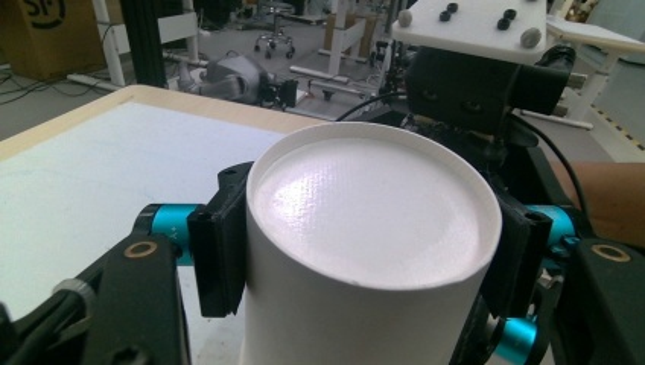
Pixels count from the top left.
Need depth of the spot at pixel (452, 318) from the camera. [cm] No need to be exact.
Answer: 7 cm
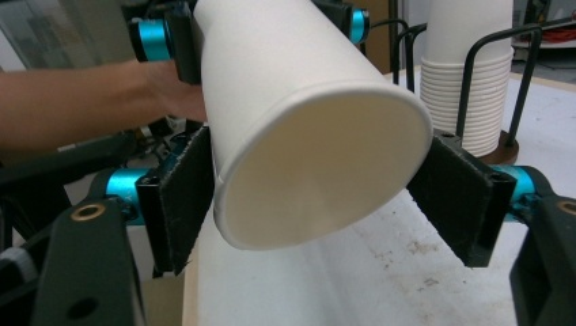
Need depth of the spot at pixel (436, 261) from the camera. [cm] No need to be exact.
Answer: 21 cm
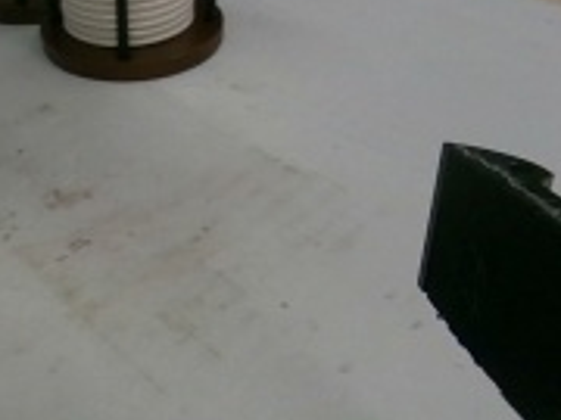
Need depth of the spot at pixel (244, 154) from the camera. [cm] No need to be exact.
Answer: 32 cm
